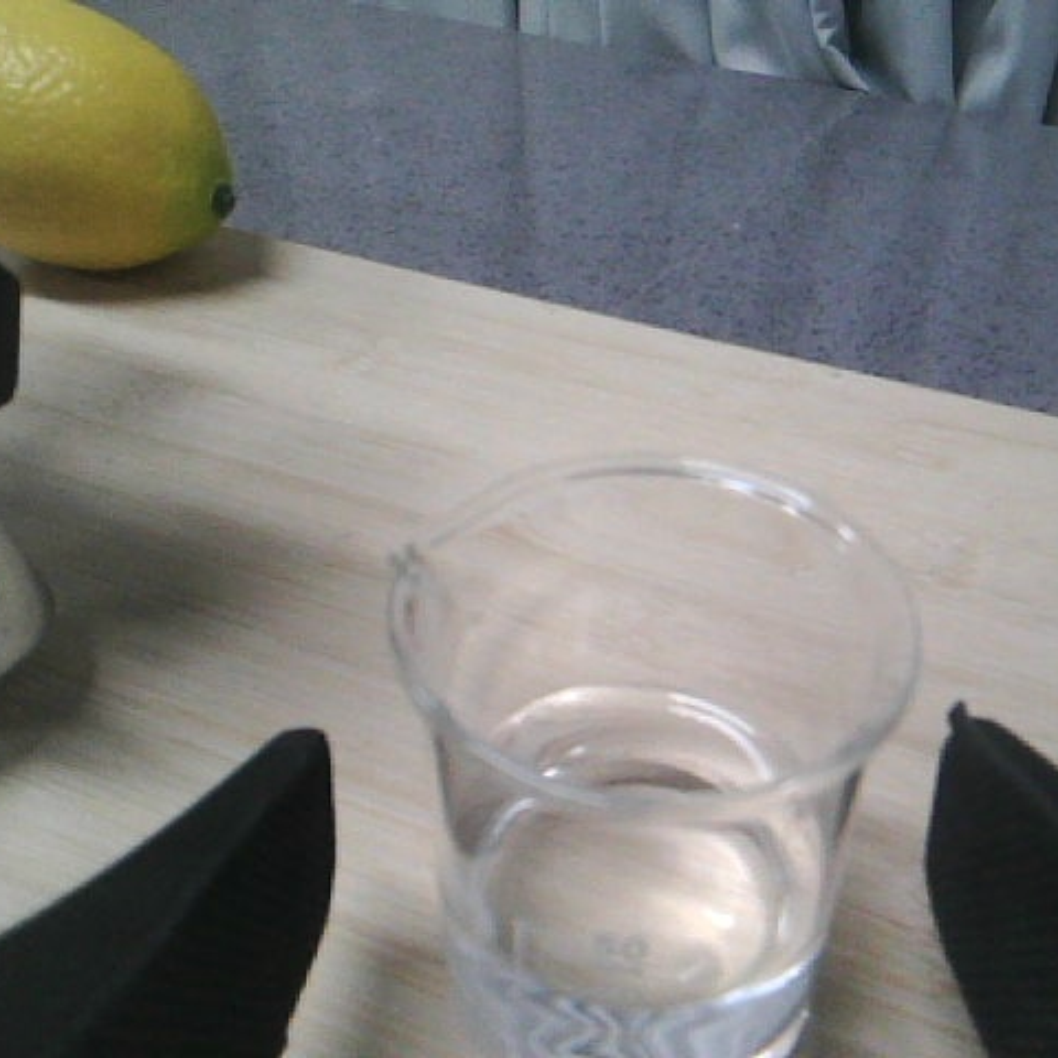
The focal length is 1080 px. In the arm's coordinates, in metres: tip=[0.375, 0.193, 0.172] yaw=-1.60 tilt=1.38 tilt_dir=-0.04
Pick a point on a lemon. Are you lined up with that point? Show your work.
Lemon: pixel (80, 144)
Spot straight below the gripper: (651, 959)
Offset right in the picture ≈ -0.126 m
Offset up in the picture ≈ 0.171 m
Picture right, in the arm's axes = (cos(yaw), sin(yaw)) = (cos(-1.60), sin(-1.60)) = (-0.029, -1.000)
Picture up, in the arm's axes = (-sin(yaw), cos(yaw)) = (1.000, -0.029)
Move = offset right × picture right + offset up × picture up = -0.126 × (-0.029, -1.000) + 0.171 × (1.000, -0.029) = (0.175, 0.121) m
New position = tip + move = (0.375, 0.193) + (0.175, 0.121) = (0.550, 0.314) m
Distance to move = √(0.175² + 0.121²) = 0.213 m
Lined up (within 0.02 m)? 0.213 ≥ 0.02, so no
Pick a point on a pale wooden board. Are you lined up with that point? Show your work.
Pale wooden board: pixel (241, 417)
Spot straight below the gripper: (651, 959)
Offset right in the picture ≈ -0.083 m
Offset up in the picture ≈ 0.122 m
Picture right, in the arm's axes = (cos(yaw), sin(yaw)) = (cos(-1.60), sin(-1.60)) = (-0.029, -1.000)
Picture up, in the arm's axes = (-sin(yaw), cos(yaw)) = (1.000, -0.029)
Move = offset right × picture right + offset up × picture up = -0.083 × (-0.029, -1.000) + 0.122 × (1.000, -0.029) = (0.124, 0.079) m
New position = tip + move = (0.375, 0.193) + (0.124, 0.079) = (0.499, 0.272) m
Distance to move = √(0.124² + 0.079²) = 0.147 m
Lined up (within 0.02 m)? 0.147 ≥ 0.02, so no
